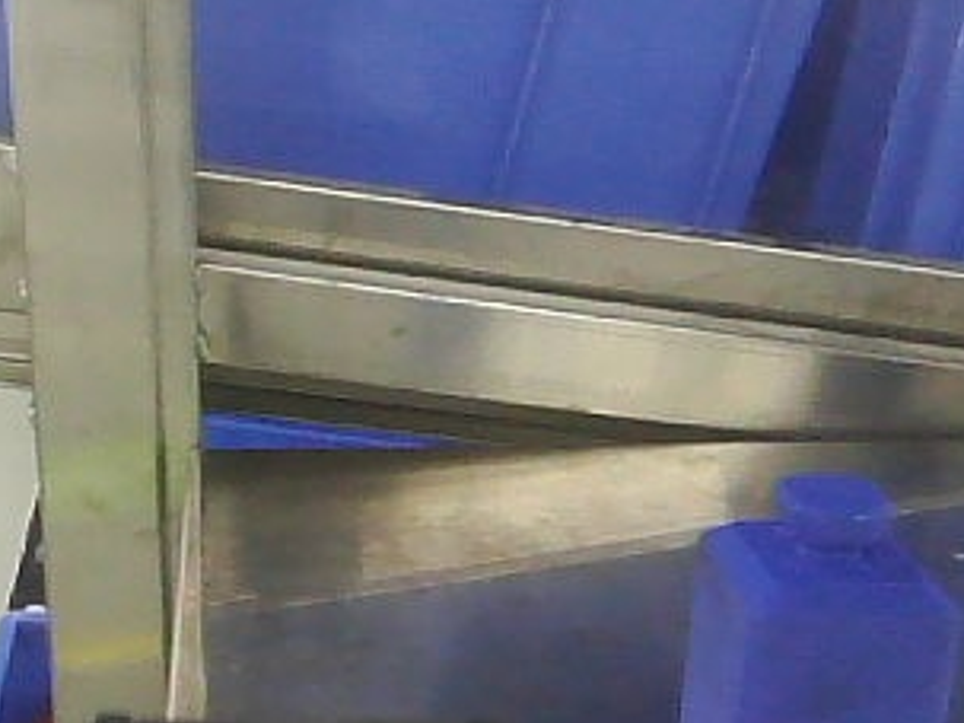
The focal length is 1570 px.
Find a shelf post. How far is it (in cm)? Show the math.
Pixel: (100, 243)
Endpoints: (26, 261), (194, 255)
Apparent size = sqrt((194 - 26)^2 + (261 - 255)^2) = 168 px
Physical size: about 6.1 cm
Distance from the camera = focal length * physical size / apparent size = 1570 * 6.1 / 168 = 57.0 cm
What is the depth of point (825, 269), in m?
0.643
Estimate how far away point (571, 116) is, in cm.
69.6
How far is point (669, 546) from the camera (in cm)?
51.9
